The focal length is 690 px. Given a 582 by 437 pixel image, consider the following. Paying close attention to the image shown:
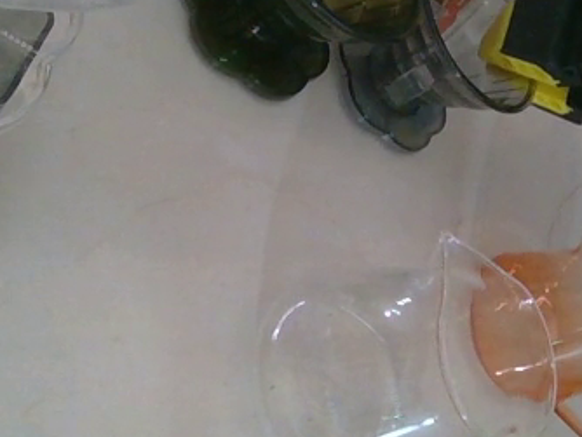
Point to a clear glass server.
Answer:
(372, 390)

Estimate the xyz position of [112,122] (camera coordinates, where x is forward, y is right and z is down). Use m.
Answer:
(0.315, -0.080, -0.043)

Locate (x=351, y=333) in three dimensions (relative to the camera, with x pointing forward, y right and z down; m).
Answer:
(0.369, 0.033, 0.062)

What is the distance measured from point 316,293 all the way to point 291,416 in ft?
0.22

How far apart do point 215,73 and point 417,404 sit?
0.21 metres

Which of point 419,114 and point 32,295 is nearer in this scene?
point 32,295

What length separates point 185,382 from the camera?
0.985 ft

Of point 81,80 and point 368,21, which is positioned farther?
point 368,21

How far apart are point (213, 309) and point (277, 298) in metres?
0.04

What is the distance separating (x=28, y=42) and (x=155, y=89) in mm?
144

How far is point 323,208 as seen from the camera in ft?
1.26

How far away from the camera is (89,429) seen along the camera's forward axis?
269mm

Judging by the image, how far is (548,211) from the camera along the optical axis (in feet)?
1.78

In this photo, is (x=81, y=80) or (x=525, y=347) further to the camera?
(x=525, y=347)

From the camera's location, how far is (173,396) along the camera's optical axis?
29.4 centimetres

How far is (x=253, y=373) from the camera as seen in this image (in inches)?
12.70

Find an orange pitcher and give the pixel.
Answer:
[572,321]

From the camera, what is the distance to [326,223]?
0.38 metres

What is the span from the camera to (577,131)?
0.62m
